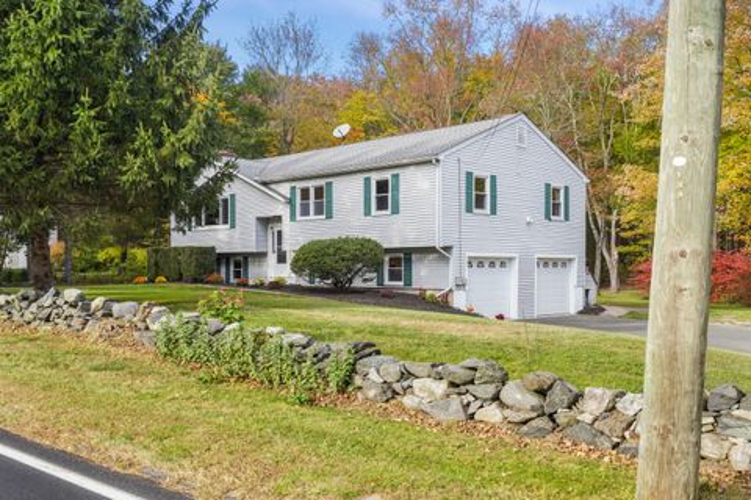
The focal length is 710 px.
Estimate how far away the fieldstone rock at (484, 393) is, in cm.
640.6
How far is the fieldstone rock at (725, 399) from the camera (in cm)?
534.0
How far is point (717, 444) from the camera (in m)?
5.152
